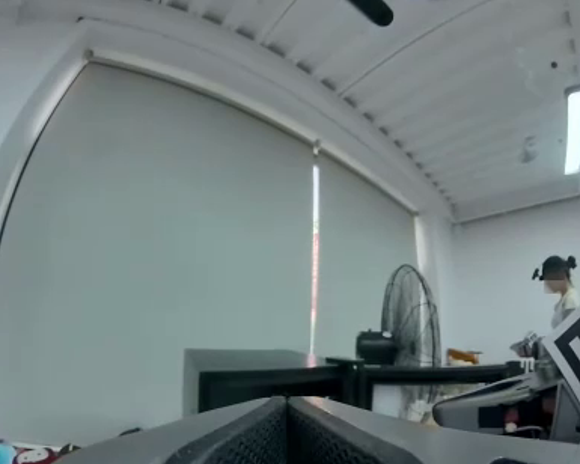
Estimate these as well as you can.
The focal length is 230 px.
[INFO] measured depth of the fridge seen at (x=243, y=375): 368 millimetres.
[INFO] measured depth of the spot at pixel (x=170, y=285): 986 millimetres.
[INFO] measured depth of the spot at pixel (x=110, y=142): 1005 millimetres.
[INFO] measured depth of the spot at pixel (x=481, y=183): 2670 millimetres.
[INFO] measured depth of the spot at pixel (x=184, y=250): 1081 millimetres.
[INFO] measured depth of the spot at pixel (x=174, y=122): 1259 millimetres.
